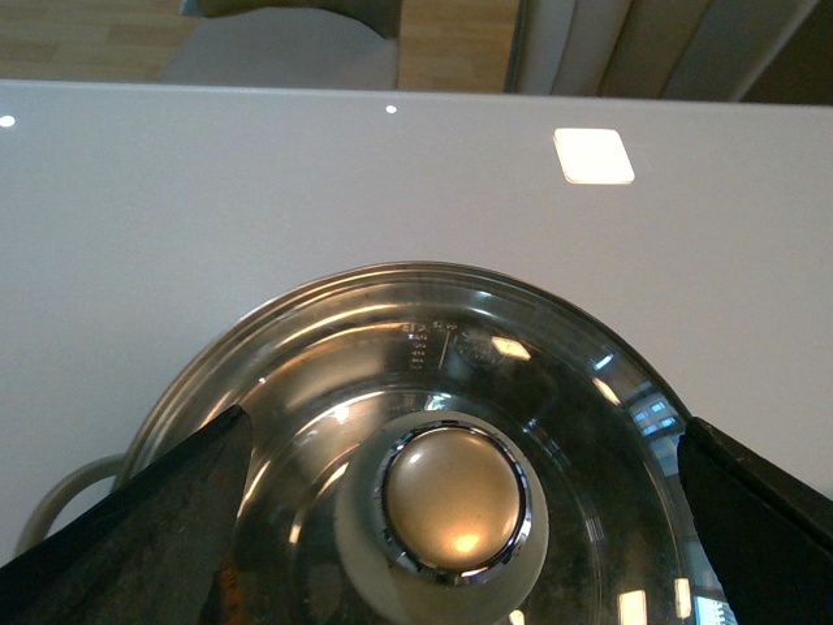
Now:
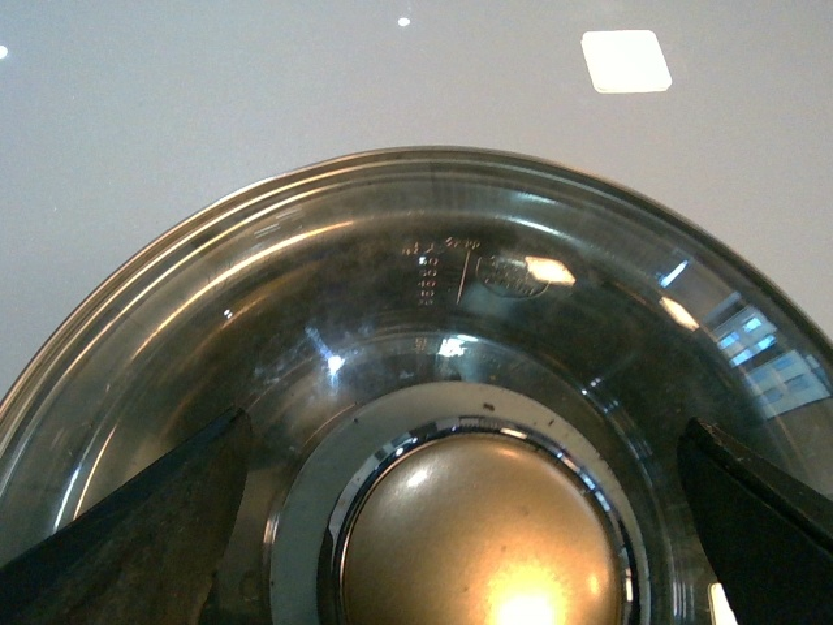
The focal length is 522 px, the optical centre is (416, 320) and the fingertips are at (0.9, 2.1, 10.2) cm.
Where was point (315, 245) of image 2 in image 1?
[345, 322]
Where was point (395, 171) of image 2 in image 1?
[401, 276]
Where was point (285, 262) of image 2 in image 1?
[326, 333]
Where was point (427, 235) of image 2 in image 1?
[421, 318]
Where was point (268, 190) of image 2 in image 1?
[311, 283]
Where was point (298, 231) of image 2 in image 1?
[333, 313]
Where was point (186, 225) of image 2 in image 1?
[259, 310]
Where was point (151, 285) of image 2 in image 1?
[235, 349]
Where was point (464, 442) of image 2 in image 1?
[448, 432]
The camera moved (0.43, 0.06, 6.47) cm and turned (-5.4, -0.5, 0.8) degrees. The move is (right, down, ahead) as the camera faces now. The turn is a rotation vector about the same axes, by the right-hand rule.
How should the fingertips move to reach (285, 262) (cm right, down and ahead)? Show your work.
Match in image 1: (326, 333)
Lens distortion: small
Corrected for the turn = (326, 333) rotated by (5.4, 0.5, -0.8) degrees = (330, 285)
Shift in x = 330 - 285 = 45 px
Pixels from centre = 330 - 416 = -86 px
Depth = (focal length * move right - pixels from centre * move ahead) / shift = (522 * 0.43 - (-86) * 6.47) / 45 = (224.46 - (-556.42)) / 45 = 780.88 / 45 = 17.4 cm
Right of the camera = (x - centre x) * depth / focal length = (285 - 416) * 17.4 / 522 = -4.4 cm
Down from the camera = (y - centre y) * depth / focal length = (262 - 320) * 17.4 / 522 = -1.9 cm
Offset = (right, down, depth) - fingertips = (-4.4, -1.9, 17.4) - (0.9, 2.1, 10.2) = (-5.3, -4.0, 7.2) cm
Between the fingers? no
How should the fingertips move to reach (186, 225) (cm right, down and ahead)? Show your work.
Match in image 1: (259, 310)
Lens distortion: small
Corrected for the turn = (259, 310) rotated by (5.4, 0.5, -0.8) degrees = (263, 263)
Shift in x = 263 - 186 = 77 px
Pixels from centre = 263 - 416 = -153 px
Depth = (focal length * move right - pixels from centre * move ahead) / shift = (522 * 0.43 - (-153) * 6.47) / 77 = (224.46 - (-989.91)) / 77 = 1214.37 / 77 = 15.8 cm
Right of the camera = (x - centre x) * depth / focal length = (186 - 416) * 15.8 / 522 = -7.0 cm
Down from the camera = (y - centre y) * depth / focal length = (225 - 320) * 15.8 / 522 = -2.9 cm
Offset = (right, down, depth) - fingertips = (-7.0, -2.9, 15.8) - (0.9, 2.1, 10.2) = (-7.9, -5.0, 5.6) cm
Between the fingers? no
